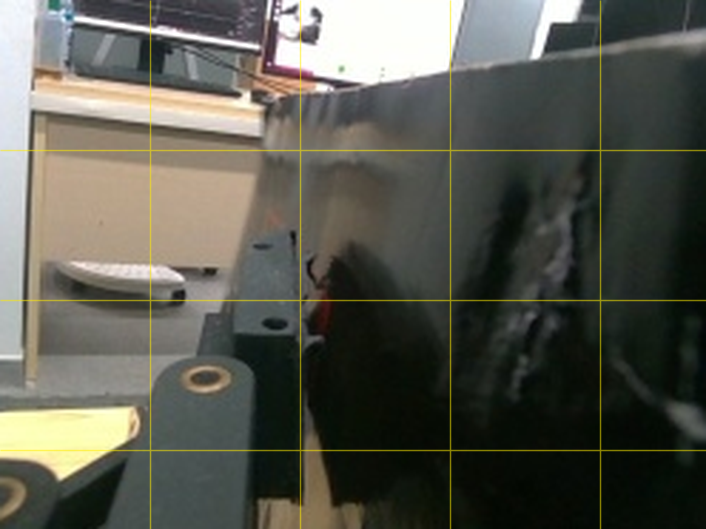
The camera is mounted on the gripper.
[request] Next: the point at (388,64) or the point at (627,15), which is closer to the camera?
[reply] the point at (627,15)
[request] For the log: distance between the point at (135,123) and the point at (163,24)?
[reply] 1.5 ft
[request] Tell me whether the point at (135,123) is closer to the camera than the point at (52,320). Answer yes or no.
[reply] yes
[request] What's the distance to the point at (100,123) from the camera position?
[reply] 4.3 ft
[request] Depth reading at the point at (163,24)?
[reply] 5.4 ft
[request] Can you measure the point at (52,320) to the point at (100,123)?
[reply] 2.3 ft
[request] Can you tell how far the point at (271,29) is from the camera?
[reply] 5.7 ft
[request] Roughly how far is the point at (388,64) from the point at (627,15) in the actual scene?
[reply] 2.1 ft
